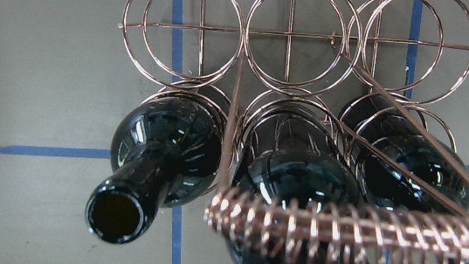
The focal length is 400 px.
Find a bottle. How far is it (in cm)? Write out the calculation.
Pixel: (166, 147)
Edges: (111, 152), (206, 189)
Span in pixels = sqrt((206 - 111)**2 + (189 - 152)**2) = 102 px
Actual span ~ 6.6 cm
Distance from the camera = focal length * actual span / span in pixels = 400 * 6.6 / 102 = 25.9 cm
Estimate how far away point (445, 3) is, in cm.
39.9
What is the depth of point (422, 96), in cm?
42.1
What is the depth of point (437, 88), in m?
0.419
